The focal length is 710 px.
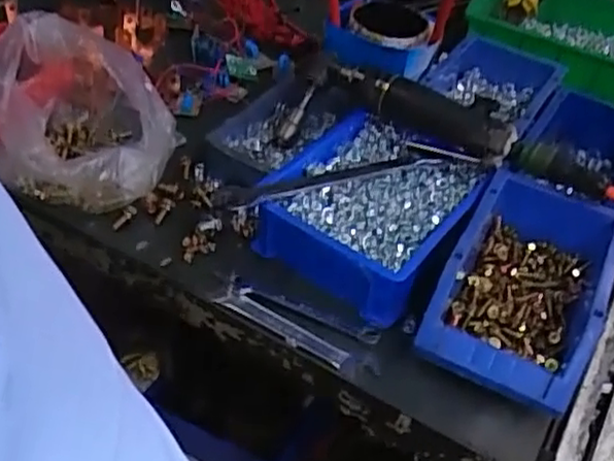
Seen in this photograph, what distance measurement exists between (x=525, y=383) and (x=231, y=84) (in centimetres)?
44.7

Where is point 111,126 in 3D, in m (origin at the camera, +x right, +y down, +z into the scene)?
(-0.193, -0.103, 0.703)

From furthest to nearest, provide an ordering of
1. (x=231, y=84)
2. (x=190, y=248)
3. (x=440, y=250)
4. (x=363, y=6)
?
(x=231, y=84) → (x=363, y=6) → (x=190, y=248) → (x=440, y=250)

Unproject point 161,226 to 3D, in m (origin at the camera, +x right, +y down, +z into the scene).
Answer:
(-0.125, -0.004, 0.608)

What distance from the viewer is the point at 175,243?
59.6cm

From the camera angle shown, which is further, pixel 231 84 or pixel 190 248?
pixel 231 84

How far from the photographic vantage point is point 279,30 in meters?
0.81

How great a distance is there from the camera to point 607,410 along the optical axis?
53.6 centimetres

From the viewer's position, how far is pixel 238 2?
83.2cm

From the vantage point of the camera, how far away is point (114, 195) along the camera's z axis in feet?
1.96

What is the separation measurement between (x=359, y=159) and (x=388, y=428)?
24.8 cm

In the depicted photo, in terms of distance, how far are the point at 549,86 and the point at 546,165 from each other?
0.15m

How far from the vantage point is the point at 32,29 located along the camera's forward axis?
2.002ft

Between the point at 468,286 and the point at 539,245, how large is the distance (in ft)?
0.26

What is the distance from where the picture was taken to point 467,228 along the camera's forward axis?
1.731 feet

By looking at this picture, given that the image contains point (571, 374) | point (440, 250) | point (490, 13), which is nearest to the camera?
point (571, 374)

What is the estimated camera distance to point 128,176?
0.57 meters

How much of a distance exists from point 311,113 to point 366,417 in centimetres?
32.9

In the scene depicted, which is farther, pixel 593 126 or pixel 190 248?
pixel 593 126

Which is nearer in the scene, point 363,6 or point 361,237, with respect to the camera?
point 361,237

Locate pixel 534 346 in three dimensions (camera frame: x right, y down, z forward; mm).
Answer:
(172, 87, 533)

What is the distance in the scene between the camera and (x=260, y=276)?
579 mm

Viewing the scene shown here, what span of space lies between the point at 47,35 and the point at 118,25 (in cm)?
18.3
